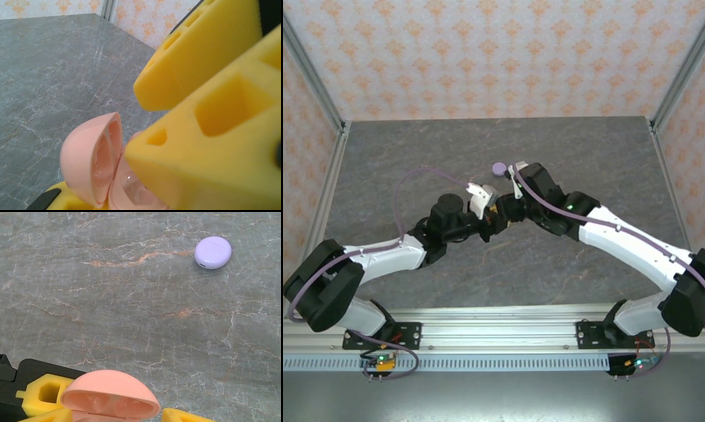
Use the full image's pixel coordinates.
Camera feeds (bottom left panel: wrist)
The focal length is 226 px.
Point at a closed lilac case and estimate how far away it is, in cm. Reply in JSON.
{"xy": [212, 252], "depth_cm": 31.2}
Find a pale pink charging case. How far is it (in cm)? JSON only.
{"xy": [111, 419], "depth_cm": 10.8}
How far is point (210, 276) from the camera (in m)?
0.322
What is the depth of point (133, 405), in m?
0.110
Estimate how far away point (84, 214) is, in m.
0.416
